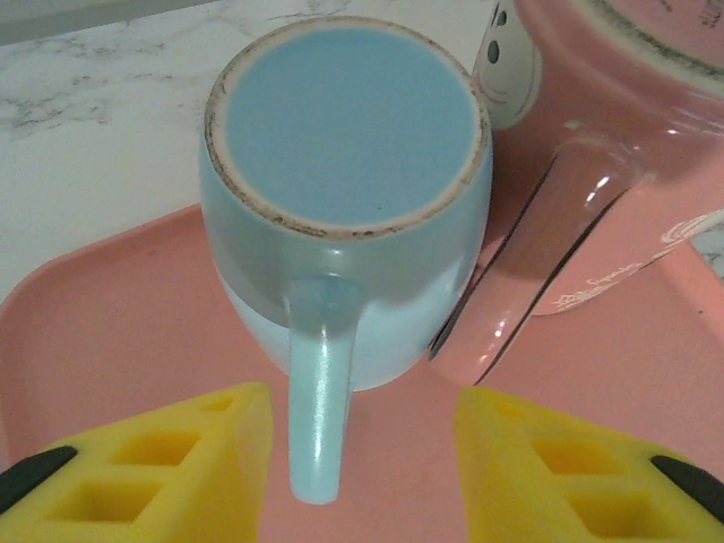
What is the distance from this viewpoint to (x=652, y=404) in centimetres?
17.1

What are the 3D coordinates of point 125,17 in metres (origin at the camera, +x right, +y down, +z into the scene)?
(-0.133, -0.142, 0.247)

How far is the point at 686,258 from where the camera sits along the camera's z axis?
18.7 centimetres

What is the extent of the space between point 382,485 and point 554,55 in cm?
14.2

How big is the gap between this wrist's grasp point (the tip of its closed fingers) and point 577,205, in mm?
65

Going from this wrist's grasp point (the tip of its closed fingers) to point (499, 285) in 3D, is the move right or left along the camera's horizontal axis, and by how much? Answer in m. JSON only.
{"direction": "right", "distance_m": 0.035}

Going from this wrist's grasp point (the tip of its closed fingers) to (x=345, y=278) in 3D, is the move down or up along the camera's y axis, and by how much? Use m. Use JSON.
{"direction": "up", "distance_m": 0.028}

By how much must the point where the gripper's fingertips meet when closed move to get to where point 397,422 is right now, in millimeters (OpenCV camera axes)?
(13, 28, 70)

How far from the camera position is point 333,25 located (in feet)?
0.313

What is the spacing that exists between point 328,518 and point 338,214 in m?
0.121

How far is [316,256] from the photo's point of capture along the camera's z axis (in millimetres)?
81

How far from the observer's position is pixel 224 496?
0.067 metres

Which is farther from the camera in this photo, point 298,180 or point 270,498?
point 270,498

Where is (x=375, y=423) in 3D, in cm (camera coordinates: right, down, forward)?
(0.5, 5.7, 16.5)

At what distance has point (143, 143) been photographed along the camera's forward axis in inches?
8.34

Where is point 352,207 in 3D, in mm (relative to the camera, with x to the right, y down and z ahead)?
(-1, -11, 80)

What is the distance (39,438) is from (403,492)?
13.2 cm

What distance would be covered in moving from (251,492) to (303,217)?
0.168 ft

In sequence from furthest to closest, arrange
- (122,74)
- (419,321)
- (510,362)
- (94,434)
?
(122,74) → (510,362) → (419,321) → (94,434)

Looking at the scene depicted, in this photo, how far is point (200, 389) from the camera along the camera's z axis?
167 mm

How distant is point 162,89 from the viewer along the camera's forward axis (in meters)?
0.224

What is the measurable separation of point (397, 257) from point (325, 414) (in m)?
0.040

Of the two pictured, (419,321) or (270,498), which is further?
(270,498)

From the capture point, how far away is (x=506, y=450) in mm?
65

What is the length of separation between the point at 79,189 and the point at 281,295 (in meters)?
0.164

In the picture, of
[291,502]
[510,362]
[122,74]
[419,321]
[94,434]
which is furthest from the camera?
[122,74]

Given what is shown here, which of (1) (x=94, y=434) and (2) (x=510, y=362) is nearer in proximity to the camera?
(1) (x=94, y=434)
